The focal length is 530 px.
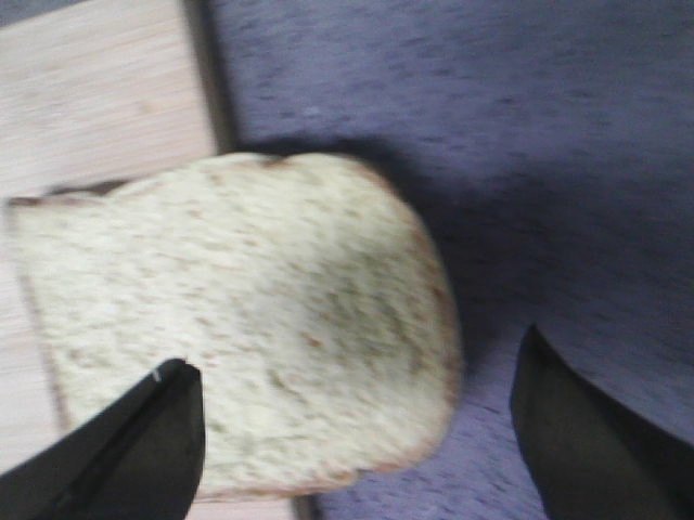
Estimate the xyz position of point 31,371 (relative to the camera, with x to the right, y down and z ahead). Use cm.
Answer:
(-12.6, 5.0, 21.8)

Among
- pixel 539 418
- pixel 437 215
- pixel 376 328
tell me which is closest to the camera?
pixel 539 418

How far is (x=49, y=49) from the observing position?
201 mm

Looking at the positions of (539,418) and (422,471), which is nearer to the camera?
(539,418)

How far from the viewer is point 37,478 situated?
0.235 feet

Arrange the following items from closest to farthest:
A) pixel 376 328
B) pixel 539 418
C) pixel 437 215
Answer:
pixel 539 418 → pixel 376 328 → pixel 437 215

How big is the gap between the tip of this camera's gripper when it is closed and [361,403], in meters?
0.06

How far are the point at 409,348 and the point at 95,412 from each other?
115 mm

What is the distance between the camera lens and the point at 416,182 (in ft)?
0.64

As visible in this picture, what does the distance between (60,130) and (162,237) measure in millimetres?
65

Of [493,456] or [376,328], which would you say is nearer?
[376,328]

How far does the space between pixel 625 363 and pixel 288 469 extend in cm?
11.8

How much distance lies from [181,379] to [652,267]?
0.508 ft

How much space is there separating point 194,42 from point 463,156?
0.344ft

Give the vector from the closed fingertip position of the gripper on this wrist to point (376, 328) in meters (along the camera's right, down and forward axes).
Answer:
(0.008, -0.006, 0.052)

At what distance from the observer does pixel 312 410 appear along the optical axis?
0.17 m

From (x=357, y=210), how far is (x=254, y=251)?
0.04 meters

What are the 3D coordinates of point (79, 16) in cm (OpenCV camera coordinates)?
(-9.7, -8.5, 19.7)

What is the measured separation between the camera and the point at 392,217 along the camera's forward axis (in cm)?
16.6

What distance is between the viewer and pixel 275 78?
20.1 cm

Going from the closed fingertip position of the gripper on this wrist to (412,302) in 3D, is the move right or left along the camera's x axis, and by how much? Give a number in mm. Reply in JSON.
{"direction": "right", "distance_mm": 19}

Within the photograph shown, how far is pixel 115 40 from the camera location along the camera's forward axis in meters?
0.20

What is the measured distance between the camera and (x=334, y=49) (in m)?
0.20

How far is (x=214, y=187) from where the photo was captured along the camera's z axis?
174mm

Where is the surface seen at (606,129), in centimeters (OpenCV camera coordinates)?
(8.8, -3.9, 17.9)

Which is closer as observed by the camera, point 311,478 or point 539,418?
point 539,418

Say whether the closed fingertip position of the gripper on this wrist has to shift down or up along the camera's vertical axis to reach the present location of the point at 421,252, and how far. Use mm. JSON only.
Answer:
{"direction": "up", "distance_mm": 30}
